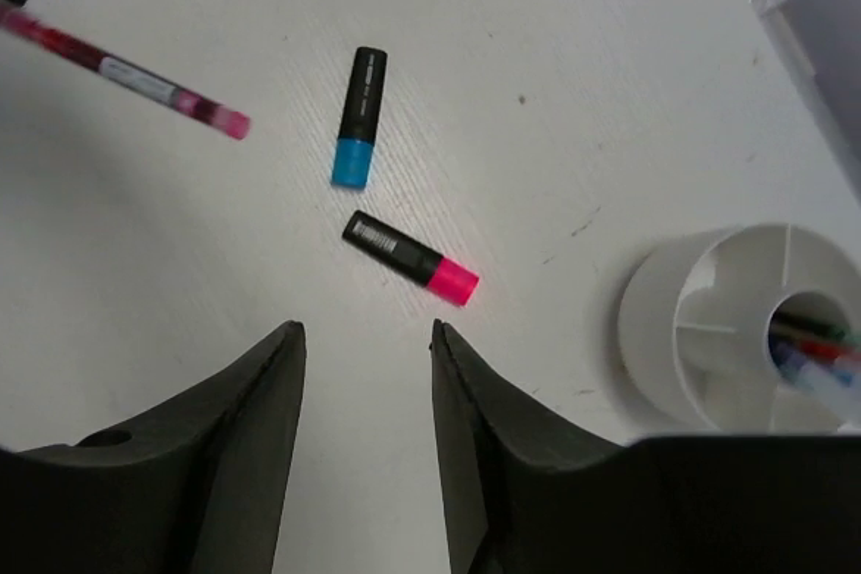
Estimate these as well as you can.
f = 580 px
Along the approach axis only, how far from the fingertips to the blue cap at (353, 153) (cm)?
It's 25.0 centimeters.
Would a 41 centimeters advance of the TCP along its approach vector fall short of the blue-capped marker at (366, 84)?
Nope.
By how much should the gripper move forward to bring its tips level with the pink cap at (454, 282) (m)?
0.181 meters forward.
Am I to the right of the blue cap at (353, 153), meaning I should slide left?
Yep.
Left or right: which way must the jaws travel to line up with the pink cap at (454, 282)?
Looks like right.
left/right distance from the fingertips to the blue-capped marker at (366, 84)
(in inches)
I'd say 0.5 inches to the left.
